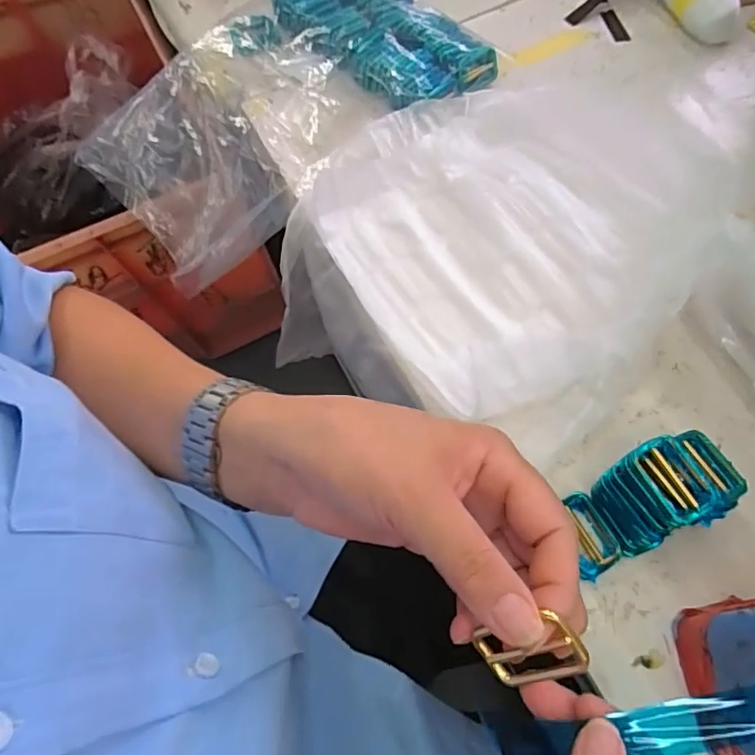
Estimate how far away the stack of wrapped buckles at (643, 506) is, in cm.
30.4
